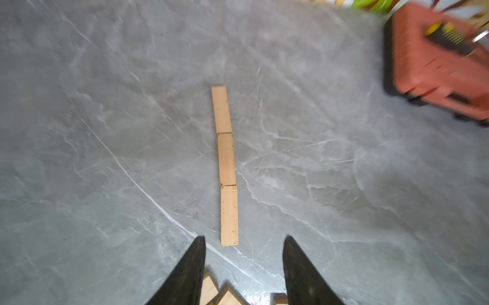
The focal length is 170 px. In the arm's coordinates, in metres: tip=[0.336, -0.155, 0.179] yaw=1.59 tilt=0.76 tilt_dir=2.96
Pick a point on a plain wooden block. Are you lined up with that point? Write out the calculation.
Plain wooden block: pixel (209, 291)
Spot straight below the gripper: (223, 219)
Gap right in the picture ≈ -0.015 m
Gap up in the picture ≈ -0.081 m
Picture right, in the arm's axes = (cos(yaw), sin(yaw)) = (cos(1.59), sin(1.59)) = (-0.019, 1.000)
Picture up, in the arm's axes = (-sin(yaw), cos(yaw)) = (-1.000, -0.019)
Move = gap right × picture right + gap up × picture up = -0.015 × (-0.019, 1.000) + (-0.081) × (-1.000, -0.019) = (0.081, -0.013) m
Target = tip + move = (0.336, -0.155) + (0.081, -0.013) = (0.417, -0.168) m
Length of the move = √(0.081² + (-0.013)²) = 0.082 m
Lined up (within 0.02 m)? 0.082 ≥ 0.02, so no
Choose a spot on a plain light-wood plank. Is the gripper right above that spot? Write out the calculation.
Plain light-wood plank: pixel (230, 232)
Spot straight below the gripper: (223, 219)
Gap right in the picture ≈ 0.010 m
Gap up in the picture ≈ -0.015 m
Picture right, in the arm's axes = (cos(yaw), sin(yaw)) = (cos(1.59), sin(1.59)) = (-0.019, 1.000)
Picture up, in the arm's axes = (-sin(yaw), cos(yaw)) = (-1.000, -0.019)
Move = gap right × picture right + gap up × picture up = 0.010 × (-0.019, 1.000) + (-0.015) × (-1.000, -0.019) = (0.015, 0.010) m
Target = tip + move = (0.336, -0.155) + (0.015, 0.010) = (0.351, -0.145) m
Length of the move = √(0.015² + 0.010²) = 0.018 m
Lined up (within 0.02 m)? 0.018 < 0.02, so yes
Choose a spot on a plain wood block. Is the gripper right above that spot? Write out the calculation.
Plain wood block: pixel (225, 138)
Spot straight below the gripper: (223, 219)
Gap right in the picture ≈ -0.001 m
Gap up in the picture ≈ 0.112 m
Picture right, in the arm's axes = (cos(yaw), sin(yaw)) = (cos(1.59), sin(1.59)) = (-0.019, 1.000)
Picture up, in the arm's axes = (-sin(yaw), cos(yaw)) = (-1.000, -0.019)
Move = gap right × picture right + gap up × picture up = -0.001 × (-0.019, 1.000) + 0.112 × (-1.000, -0.019) = (-0.112, -0.003) m
Target = tip + move = (0.336, -0.155) + (-0.112, -0.003) = (0.224, -0.158) m
Length of the move = √((-0.112)² + (-0.003)²) = 0.112 m
Lined up (within 0.02 m)? 0.112 ≥ 0.02, so no
